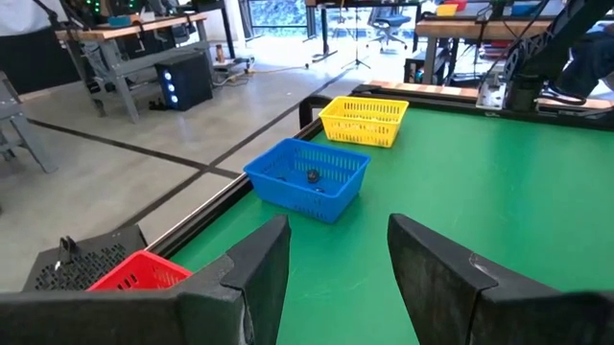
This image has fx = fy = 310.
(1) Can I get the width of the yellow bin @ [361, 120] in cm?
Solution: 15 cm
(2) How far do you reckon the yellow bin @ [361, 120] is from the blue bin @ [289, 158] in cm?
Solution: 16 cm
